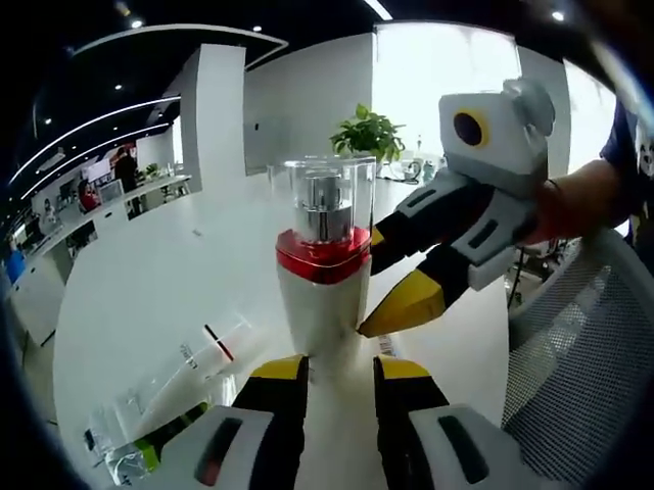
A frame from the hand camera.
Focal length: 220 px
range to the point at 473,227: 10.7cm
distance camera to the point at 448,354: 17.5cm
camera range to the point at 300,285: 9.1cm
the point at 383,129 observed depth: 92.7cm
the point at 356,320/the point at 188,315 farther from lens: The point at 188,315
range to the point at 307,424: 12.5cm
